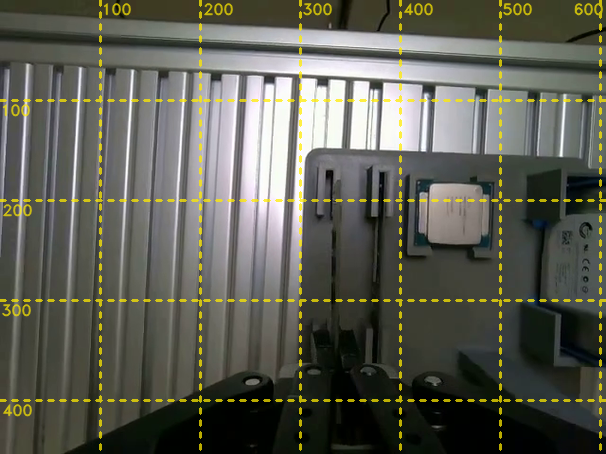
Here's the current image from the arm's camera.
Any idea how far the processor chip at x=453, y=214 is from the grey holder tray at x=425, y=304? 68 millimetres
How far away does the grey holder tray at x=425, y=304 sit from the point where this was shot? 269 millimetres
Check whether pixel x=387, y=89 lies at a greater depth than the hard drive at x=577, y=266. Yes
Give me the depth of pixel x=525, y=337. 262 millimetres
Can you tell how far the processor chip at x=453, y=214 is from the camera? 256 millimetres
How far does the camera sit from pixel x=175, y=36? 277 millimetres
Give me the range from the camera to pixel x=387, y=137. 276 millimetres
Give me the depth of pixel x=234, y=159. 279 millimetres
